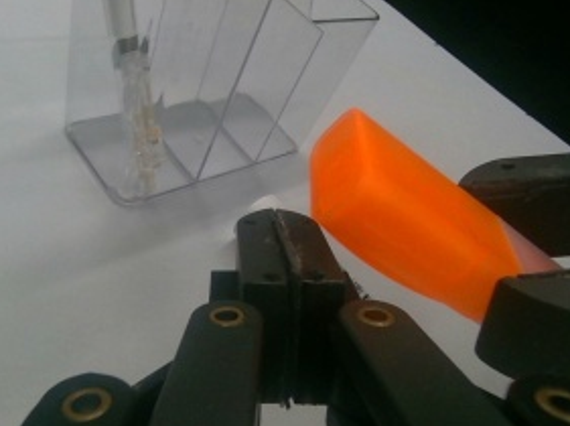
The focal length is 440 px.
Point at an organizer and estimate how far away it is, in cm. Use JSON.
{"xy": [203, 74], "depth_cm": 16.3}
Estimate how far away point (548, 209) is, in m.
0.097
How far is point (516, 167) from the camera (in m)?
0.096
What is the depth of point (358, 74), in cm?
37.2
